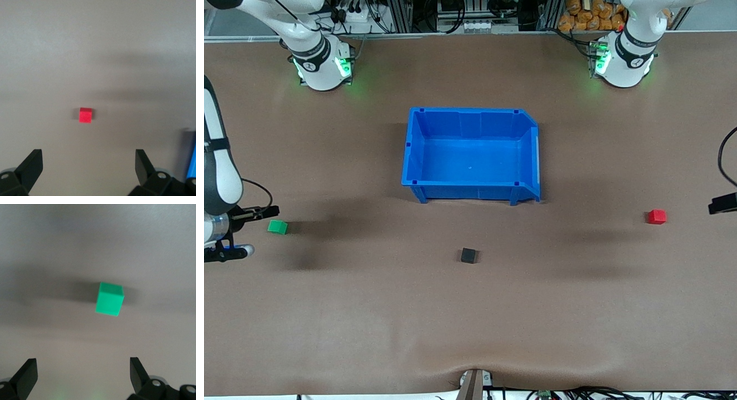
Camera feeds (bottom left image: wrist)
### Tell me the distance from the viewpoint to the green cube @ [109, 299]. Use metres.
0.229m

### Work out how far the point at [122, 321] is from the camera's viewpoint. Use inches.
11.2in

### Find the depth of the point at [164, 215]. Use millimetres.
193mm

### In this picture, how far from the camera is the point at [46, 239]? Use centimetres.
21.7cm

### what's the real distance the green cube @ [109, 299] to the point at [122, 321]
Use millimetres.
72mm

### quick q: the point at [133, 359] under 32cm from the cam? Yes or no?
Yes

